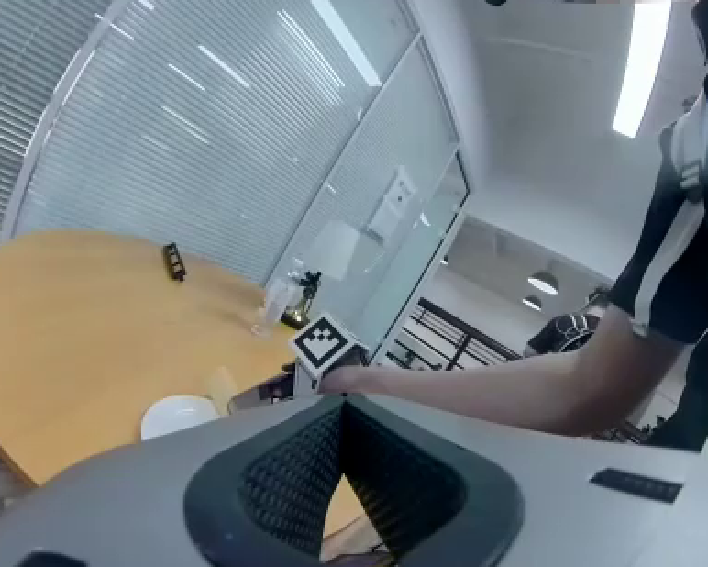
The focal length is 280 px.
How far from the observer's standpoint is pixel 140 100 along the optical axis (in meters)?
0.593

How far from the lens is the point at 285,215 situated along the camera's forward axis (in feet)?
4.064

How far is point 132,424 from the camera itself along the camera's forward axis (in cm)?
27.4

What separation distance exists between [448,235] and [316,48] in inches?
93.26

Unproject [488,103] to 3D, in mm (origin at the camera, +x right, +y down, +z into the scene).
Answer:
(1235, -1582, 2049)

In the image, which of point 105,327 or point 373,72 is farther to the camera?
point 373,72

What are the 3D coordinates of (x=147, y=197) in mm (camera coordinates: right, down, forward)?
(-696, -279, 765)

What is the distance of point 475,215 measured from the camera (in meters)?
2.851

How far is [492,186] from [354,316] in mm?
2097

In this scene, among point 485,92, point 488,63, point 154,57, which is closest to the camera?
point 154,57

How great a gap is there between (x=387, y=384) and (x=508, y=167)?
3245 mm

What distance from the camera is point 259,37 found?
0.722 meters

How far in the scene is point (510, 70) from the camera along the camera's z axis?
1661 millimetres

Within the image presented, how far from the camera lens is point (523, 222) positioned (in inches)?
102.13

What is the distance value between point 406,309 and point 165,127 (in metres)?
2.655

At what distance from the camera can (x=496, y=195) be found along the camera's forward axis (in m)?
2.754

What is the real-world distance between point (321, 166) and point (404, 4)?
0.964 metres

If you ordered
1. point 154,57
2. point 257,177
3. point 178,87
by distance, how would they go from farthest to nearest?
point 257,177, point 178,87, point 154,57

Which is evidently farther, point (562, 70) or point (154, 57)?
point (562, 70)

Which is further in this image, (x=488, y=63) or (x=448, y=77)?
(x=488, y=63)

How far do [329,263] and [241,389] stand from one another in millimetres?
495

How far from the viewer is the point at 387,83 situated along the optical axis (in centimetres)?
122.5

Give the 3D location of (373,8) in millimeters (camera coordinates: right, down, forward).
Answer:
(107, -1269, 926)
